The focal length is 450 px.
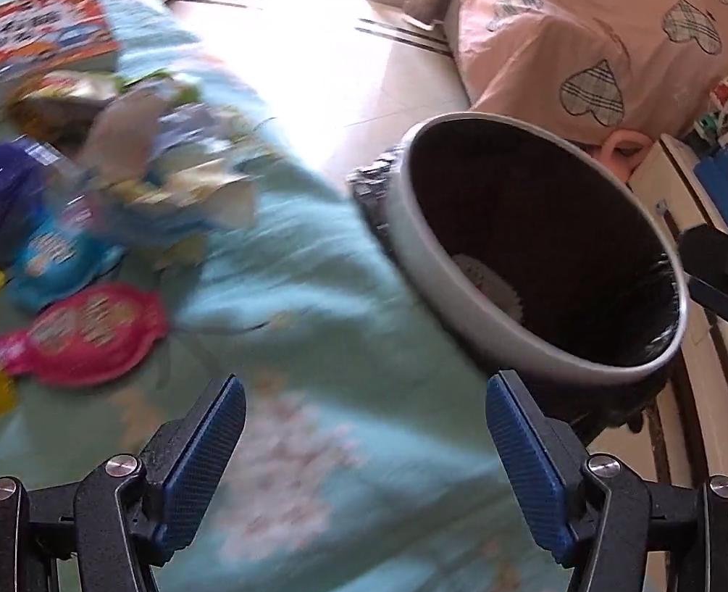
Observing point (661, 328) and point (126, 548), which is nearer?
point (126, 548)

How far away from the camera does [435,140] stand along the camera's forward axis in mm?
271

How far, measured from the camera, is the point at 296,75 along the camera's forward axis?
1.28 meters

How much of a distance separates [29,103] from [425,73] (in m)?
1.56

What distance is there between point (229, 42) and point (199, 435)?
157.9cm

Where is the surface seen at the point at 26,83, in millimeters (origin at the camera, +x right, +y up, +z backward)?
(-212, 128, -197)

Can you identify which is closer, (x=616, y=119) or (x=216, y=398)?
(x=216, y=398)

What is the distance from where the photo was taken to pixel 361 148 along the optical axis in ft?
3.70

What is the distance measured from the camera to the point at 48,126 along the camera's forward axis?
0.20 metres

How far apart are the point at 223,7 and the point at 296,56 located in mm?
513

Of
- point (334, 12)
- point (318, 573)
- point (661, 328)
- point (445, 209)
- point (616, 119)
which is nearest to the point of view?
point (318, 573)

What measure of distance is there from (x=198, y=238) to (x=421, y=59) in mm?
1691

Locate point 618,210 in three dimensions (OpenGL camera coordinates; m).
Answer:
(0.191, 0.061, -0.292)

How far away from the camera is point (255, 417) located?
0.542 feet

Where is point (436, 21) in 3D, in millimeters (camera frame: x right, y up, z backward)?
(334, 1241, -1742)

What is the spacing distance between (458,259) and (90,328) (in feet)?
0.95

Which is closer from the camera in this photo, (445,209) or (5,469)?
(5,469)

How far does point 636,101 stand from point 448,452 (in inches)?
49.61

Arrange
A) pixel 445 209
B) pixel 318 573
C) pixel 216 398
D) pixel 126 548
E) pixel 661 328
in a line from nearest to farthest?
pixel 126 548 < pixel 216 398 < pixel 318 573 < pixel 661 328 < pixel 445 209

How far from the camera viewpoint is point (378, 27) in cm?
169.3

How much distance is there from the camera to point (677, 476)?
74.2 centimetres

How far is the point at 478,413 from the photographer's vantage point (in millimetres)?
180

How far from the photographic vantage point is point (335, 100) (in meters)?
1.24
